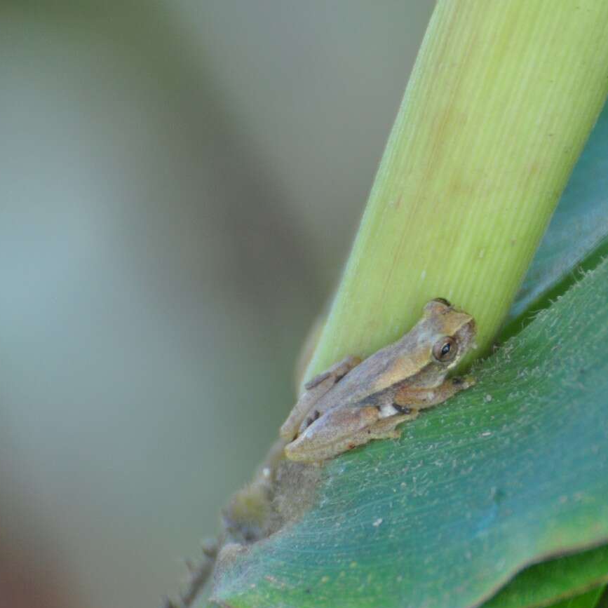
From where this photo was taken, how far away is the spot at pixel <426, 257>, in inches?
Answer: 4.9 in.
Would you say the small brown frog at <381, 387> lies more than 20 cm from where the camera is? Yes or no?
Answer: No.
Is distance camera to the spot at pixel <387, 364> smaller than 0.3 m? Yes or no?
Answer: Yes.
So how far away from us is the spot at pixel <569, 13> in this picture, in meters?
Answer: 0.116 m.
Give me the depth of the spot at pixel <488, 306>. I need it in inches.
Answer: 5.0 in.
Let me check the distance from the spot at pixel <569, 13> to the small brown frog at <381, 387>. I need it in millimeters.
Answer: 42 mm.
